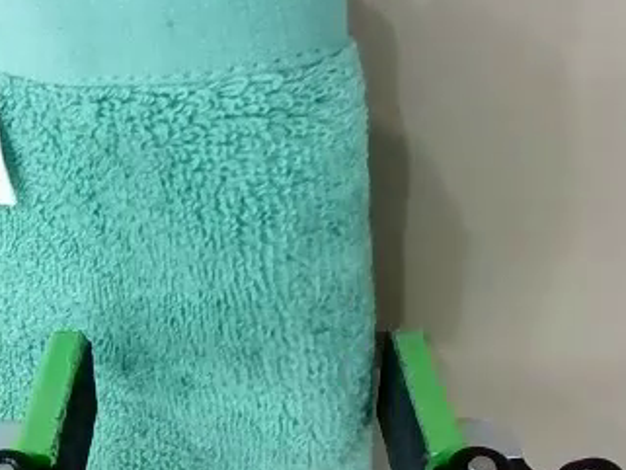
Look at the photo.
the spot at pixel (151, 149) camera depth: 120 millimetres.
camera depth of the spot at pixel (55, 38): 113 millimetres.
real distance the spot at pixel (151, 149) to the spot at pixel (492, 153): 68 millimetres.
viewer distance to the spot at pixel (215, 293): 129 millimetres.
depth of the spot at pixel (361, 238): 127 millimetres.
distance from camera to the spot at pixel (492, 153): 140 millimetres.
